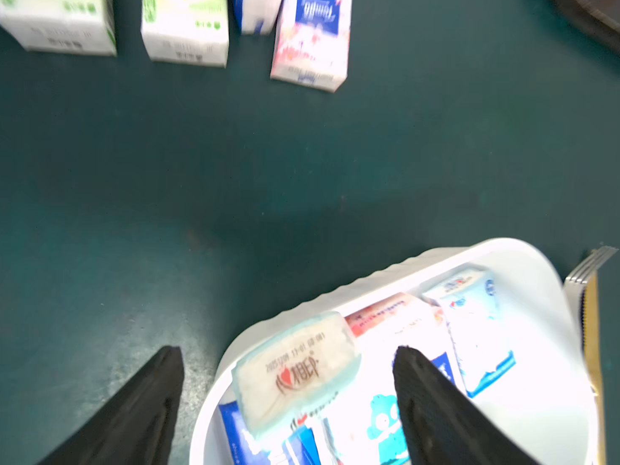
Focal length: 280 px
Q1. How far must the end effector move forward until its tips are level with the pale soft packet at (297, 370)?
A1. 1.9 cm

